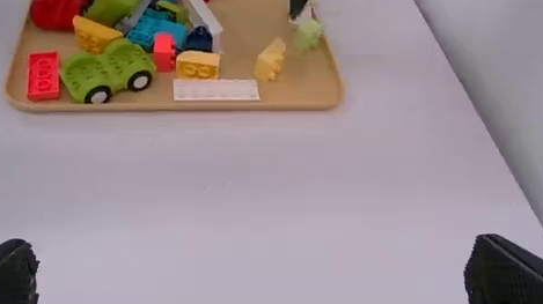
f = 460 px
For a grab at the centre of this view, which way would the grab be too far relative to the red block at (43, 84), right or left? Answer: right
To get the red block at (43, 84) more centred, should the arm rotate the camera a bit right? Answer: no
